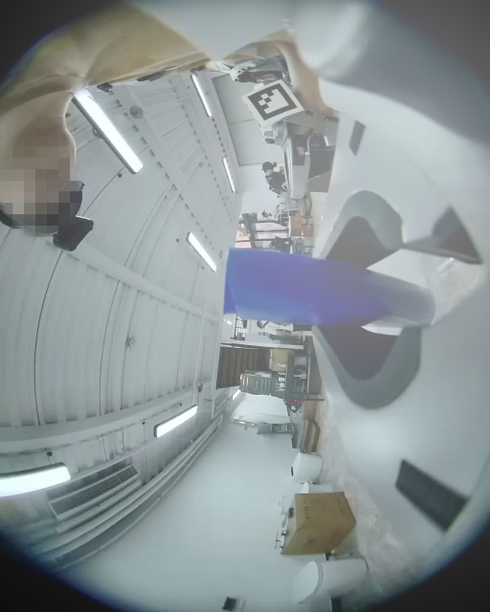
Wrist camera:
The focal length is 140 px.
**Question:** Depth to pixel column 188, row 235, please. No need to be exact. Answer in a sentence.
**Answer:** In camera coordinates, pixel column 188, row 235 has a depth of 2.2 m.

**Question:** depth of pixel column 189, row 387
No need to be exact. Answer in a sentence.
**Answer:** From where the picture was taken, pixel column 189, row 387 is about 2.7 m away.

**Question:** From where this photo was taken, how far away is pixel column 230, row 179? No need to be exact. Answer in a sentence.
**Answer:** In camera coordinates, pixel column 230, row 179 has a depth of 3.6 m.

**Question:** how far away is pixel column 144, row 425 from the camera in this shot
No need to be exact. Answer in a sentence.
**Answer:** Measured from the camera, pixel column 144, row 425 is 1.5 m away.

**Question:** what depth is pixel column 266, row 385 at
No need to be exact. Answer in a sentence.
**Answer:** Pixel column 266, row 385 is at a depth of 3.4 m.

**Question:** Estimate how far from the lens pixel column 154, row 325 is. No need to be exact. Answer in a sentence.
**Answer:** The photo places pixel column 154, row 325 at a depth of 2.0 m.

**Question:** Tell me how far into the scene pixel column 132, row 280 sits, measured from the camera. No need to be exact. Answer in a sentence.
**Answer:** Pixel column 132, row 280 is at a depth of 1.5 m.

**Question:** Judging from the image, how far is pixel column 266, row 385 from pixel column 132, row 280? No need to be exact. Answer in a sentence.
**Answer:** The segment joining pixel column 266, row 385 and pixel column 132, row 280 has a length of 3.7 m.

